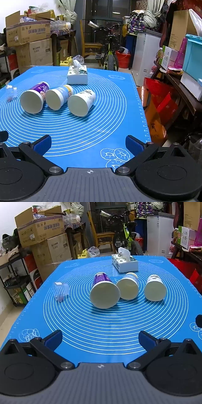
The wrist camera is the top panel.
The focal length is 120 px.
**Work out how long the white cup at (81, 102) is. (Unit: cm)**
8.9 centimetres end to end.

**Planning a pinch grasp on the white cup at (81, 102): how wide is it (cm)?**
I'd estimate 6.3 centimetres.

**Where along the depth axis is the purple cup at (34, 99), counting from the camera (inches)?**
Looks like 12.5 inches.

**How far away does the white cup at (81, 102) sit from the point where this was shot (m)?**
Around 0.315 metres.

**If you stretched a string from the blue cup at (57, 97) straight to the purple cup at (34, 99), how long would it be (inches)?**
The distance is about 2.9 inches.

